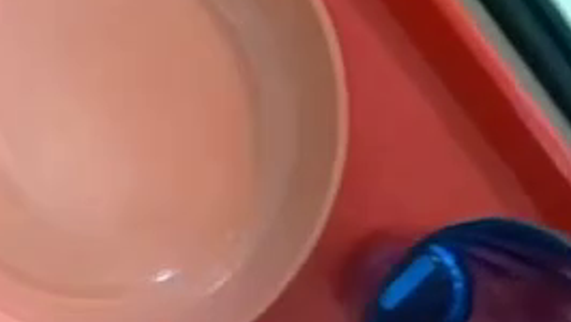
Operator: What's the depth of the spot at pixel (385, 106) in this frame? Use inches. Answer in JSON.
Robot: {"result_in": 14.8}
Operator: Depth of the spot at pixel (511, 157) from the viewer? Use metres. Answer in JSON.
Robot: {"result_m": 0.377}
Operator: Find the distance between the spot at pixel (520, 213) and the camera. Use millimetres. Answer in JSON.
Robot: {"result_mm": 382}
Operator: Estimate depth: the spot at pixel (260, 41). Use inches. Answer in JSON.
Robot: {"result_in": 13.9}
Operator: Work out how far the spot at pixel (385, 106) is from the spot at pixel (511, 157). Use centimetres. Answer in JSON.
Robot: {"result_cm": 6.7}
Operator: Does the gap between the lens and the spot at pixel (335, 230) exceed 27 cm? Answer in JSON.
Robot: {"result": true}
